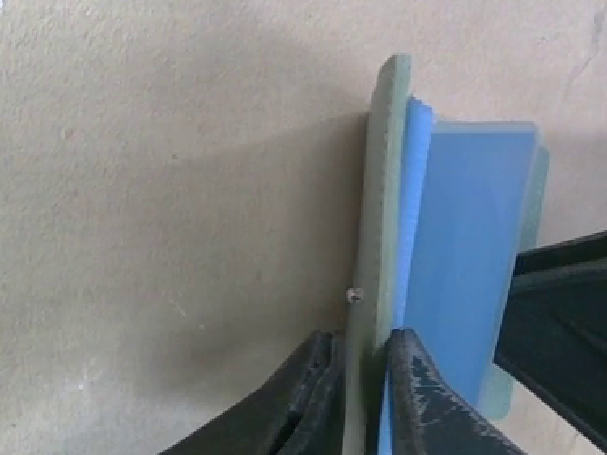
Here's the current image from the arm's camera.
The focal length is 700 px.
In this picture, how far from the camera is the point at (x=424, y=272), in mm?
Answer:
That's 158 millimetres.
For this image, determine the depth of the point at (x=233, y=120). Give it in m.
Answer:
The depth is 0.190 metres.
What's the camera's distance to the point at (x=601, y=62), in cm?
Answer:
Estimated at 27.5 centimetres.
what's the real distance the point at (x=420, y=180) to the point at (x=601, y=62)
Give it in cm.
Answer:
Roughly 17.2 centimetres in a straight line.
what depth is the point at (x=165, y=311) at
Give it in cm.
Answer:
Close to 18.6 centimetres.
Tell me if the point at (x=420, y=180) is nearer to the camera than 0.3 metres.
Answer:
Yes
